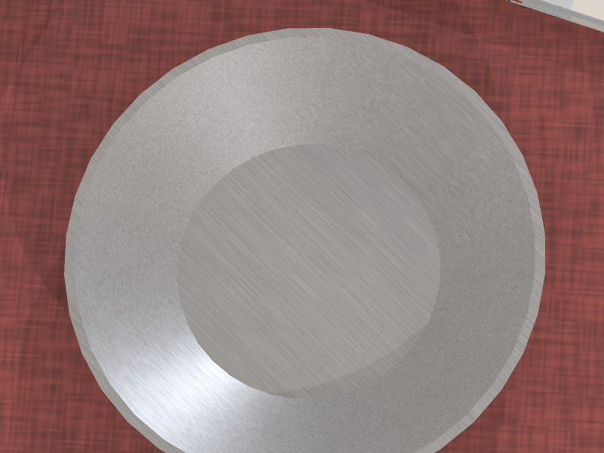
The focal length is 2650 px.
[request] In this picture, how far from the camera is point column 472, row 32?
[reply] approx. 82.9 centimeters
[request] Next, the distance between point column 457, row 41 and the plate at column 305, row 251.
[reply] approx. 8.3 centimeters
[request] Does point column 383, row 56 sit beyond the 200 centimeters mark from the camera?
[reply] no
